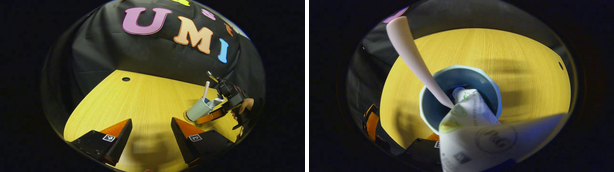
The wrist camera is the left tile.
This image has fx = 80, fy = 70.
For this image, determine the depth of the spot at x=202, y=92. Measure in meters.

0.574 m.

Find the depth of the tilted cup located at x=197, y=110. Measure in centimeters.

25.4 cm.

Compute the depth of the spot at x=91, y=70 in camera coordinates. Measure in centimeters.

46.5 cm.

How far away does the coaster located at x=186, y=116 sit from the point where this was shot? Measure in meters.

0.307 m.

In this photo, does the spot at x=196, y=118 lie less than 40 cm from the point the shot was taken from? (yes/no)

Yes.

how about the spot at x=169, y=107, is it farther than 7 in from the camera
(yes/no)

Yes.

